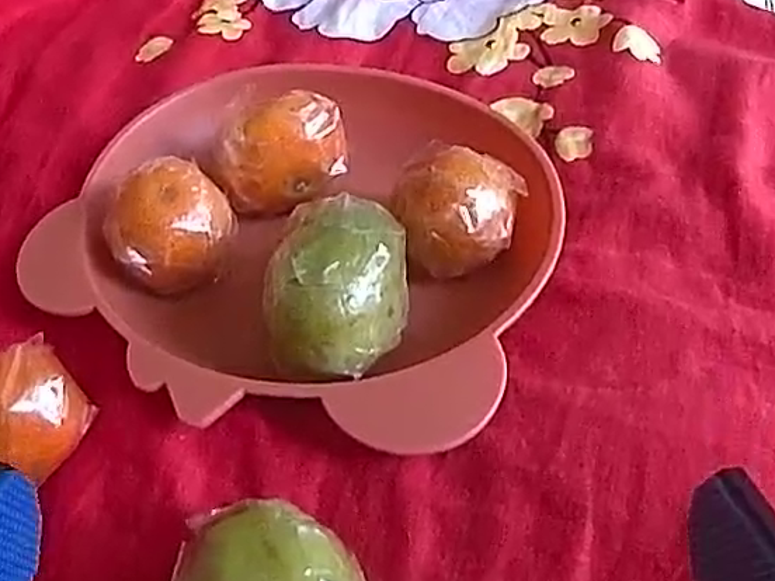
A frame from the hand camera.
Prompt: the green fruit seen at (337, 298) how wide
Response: ~3.8 cm.

